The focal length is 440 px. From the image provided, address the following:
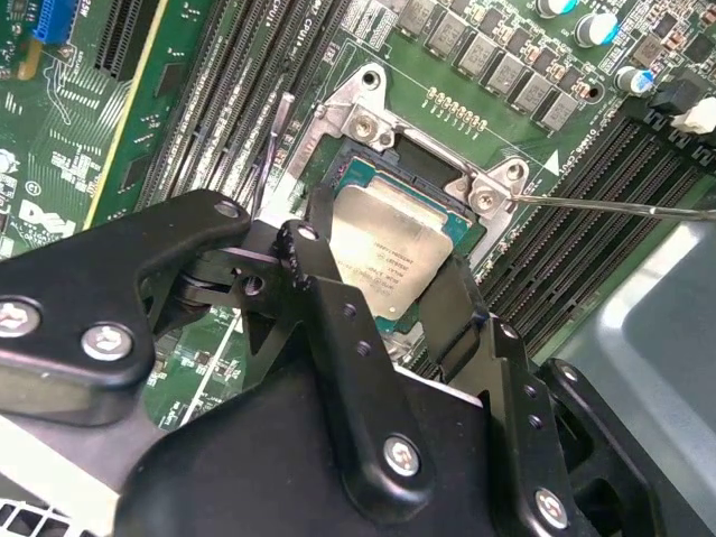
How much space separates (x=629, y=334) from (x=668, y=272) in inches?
1.05

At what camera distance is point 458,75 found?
5.35 inches

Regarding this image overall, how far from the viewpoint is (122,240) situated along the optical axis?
78 millimetres

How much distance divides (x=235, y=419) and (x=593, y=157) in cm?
13.8

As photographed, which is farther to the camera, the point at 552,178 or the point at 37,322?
the point at 552,178

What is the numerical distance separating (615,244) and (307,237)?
12.0cm

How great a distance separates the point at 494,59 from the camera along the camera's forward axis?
5.22 inches

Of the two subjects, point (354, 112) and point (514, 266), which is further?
point (514, 266)

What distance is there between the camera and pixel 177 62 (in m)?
0.121

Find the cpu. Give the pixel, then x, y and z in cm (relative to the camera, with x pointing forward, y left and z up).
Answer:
[394,248], at (14.6, -1.2, 0.7)

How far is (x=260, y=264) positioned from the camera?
0.102 meters

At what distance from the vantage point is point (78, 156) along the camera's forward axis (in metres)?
0.147

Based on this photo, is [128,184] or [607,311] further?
[607,311]

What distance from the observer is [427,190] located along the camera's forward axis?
0.485ft

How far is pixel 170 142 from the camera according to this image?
14.2cm

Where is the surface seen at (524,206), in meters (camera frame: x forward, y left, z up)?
(0.155, -0.059, 0.022)

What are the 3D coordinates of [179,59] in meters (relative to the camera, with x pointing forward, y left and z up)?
(0.122, 0.050, 0.058)
